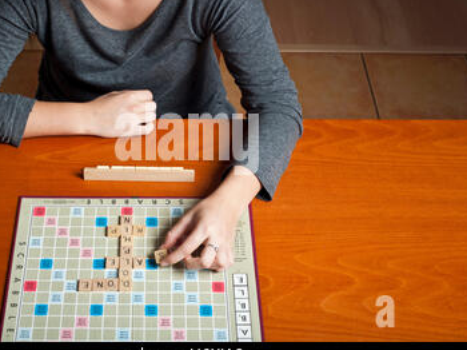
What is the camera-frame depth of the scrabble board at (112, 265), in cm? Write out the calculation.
Edge pixels: (7, 272), (255, 272)
Real span across the view ≈ 35.9 cm
Span in the image = 255 - 7 = 248 px
Focal length ≈ 480 px
Distance = focal length · real span / span in the image = 480 · 35.9 / 248 = 69.5 cm
